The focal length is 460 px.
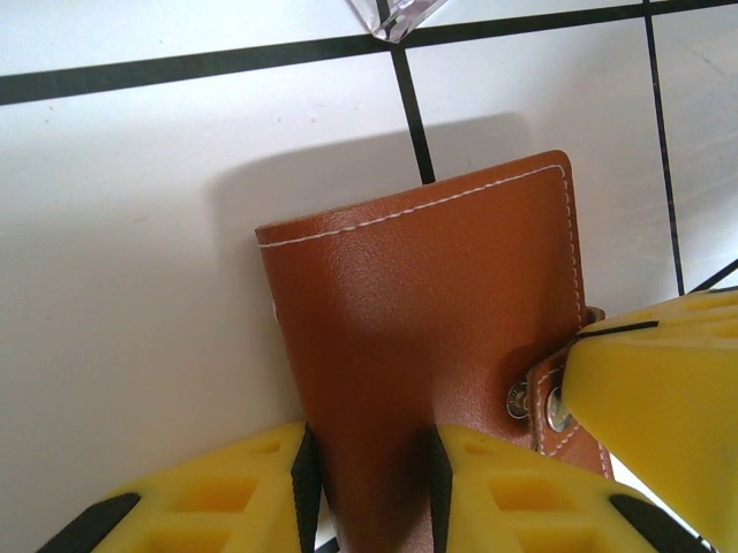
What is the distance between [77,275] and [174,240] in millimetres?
16

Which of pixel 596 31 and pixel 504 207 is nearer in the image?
pixel 504 207

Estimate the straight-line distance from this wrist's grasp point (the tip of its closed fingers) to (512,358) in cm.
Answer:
3.5

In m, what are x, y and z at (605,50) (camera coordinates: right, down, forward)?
(0.071, -0.068, 0.134)

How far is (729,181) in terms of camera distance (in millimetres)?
177

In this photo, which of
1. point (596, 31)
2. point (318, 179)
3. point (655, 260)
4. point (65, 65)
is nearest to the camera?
point (65, 65)

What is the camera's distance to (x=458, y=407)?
0.092 meters

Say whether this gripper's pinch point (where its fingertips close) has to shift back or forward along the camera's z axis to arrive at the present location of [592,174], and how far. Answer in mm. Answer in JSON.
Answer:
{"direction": "forward", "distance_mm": 41}

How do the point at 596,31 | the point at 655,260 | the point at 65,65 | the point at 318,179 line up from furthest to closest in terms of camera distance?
the point at 655,260 → the point at 596,31 → the point at 318,179 → the point at 65,65

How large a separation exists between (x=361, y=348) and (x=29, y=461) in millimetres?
55

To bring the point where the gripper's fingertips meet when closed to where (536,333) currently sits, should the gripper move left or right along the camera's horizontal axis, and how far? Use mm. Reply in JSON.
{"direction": "right", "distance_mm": 37}

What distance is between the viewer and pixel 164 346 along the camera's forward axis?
8.0cm

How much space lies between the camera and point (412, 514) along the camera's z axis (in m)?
0.089

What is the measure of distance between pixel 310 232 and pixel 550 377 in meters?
0.063

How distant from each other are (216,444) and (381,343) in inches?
1.44

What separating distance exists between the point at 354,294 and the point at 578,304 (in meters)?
0.060

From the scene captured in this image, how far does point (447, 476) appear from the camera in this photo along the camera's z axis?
0.073 metres

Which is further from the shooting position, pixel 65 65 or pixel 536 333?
pixel 536 333

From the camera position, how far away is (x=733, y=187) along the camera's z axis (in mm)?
179

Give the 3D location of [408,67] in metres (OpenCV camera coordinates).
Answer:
(0.009, -0.047, 0.101)

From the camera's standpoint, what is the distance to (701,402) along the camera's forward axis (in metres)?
0.071

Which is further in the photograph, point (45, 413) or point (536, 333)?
point (536, 333)

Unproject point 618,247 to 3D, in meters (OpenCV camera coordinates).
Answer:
(0.080, -0.010, 0.144)

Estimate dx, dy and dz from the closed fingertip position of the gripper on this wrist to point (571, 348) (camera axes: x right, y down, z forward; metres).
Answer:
(0.044, -0.019, 0.007)

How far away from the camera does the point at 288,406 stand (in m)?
0.092

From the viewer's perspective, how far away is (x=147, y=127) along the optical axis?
0.076 m

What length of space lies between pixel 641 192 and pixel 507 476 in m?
0.119
